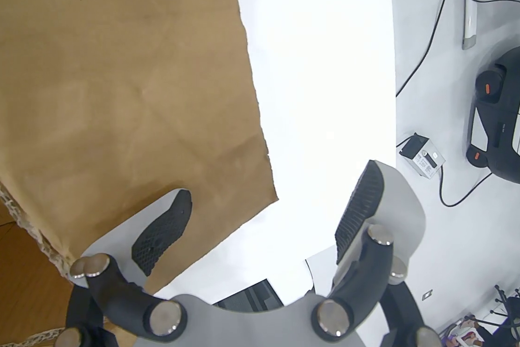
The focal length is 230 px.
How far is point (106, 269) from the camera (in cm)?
7.5
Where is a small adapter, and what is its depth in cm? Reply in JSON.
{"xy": [423, 155], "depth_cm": 102.5}
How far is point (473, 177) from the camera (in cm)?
125.3
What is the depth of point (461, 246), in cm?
146.8
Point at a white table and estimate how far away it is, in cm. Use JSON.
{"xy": [322, 46], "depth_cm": 24.3}
